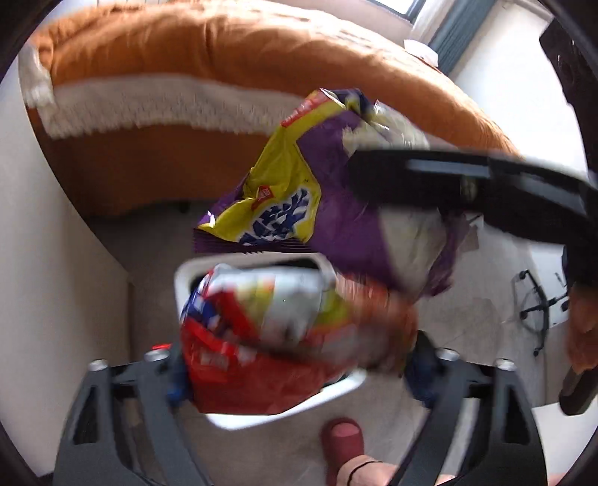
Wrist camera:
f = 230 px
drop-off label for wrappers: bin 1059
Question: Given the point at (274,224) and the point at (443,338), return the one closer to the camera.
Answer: the point at (274,224)

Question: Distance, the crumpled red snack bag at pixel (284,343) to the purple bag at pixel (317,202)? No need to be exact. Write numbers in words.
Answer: two inches

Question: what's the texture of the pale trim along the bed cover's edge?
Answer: lacy, fringed look

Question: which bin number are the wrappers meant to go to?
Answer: bin 1059

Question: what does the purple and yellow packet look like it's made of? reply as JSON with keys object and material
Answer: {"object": "purple and yellow packet", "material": "thin plastic film"}

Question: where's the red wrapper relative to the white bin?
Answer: The red wrapper is above the white bin, partly covering it from view.

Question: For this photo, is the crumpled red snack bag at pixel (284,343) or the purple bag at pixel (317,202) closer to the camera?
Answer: the crumpled red snack bag

